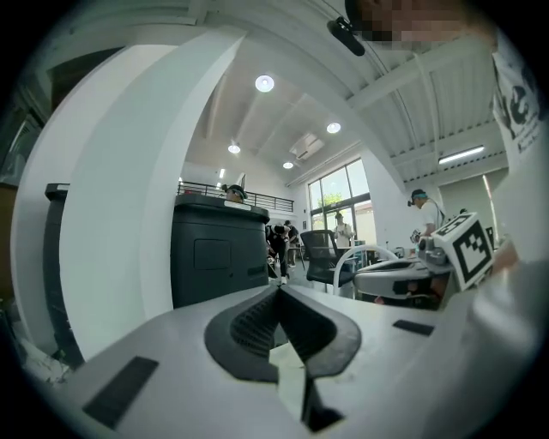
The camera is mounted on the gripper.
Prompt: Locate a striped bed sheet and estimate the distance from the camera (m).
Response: I don't see a striped bed sheet.

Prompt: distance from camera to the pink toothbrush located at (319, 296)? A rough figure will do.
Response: I don't see a pink toothbrush.

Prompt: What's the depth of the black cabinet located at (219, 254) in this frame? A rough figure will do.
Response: Roughly 0.5 m from the viewpoint.

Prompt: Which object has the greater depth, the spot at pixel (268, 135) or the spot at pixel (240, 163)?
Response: The spot at pixel (240, 163) is farther.

